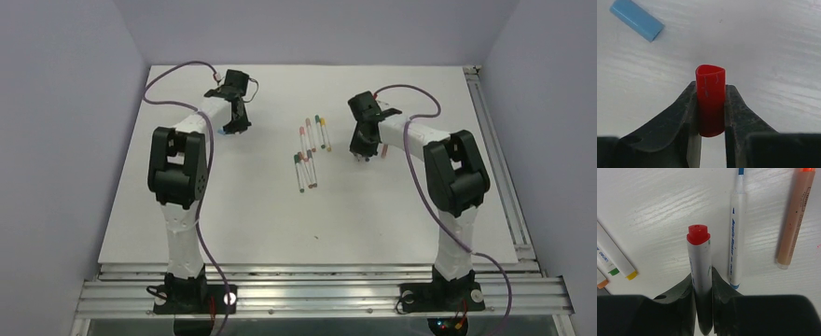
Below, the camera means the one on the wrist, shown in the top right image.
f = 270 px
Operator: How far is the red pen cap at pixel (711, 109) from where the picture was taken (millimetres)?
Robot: About 120 mm.
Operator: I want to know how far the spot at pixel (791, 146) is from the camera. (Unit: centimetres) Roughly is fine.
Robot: About 3 cm.
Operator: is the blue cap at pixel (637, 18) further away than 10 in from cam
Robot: No.
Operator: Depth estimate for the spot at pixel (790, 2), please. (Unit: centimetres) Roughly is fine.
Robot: About 15 cm.
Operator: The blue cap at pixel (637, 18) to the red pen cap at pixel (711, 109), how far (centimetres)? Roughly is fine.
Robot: About 8 cm.
